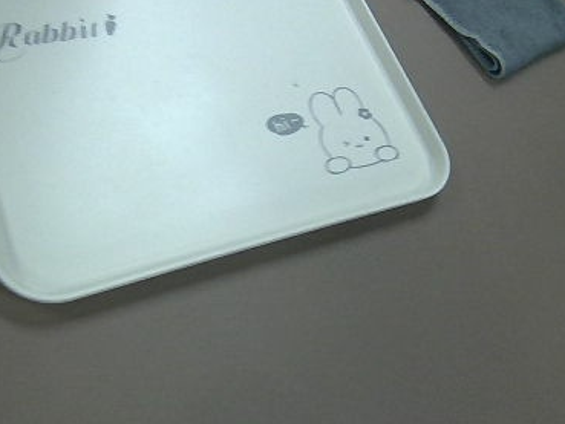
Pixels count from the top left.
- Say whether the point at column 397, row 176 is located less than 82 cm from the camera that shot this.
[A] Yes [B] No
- [A]
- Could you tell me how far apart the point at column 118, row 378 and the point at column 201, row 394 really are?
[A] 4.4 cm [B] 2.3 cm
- [A]
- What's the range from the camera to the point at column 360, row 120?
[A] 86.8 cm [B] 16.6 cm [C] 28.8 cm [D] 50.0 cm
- [D]
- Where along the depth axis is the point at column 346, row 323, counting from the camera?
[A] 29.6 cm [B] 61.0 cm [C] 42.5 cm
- [C]
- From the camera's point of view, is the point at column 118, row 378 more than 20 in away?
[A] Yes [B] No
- [B]
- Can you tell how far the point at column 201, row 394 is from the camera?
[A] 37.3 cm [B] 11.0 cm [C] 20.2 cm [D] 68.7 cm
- [A]
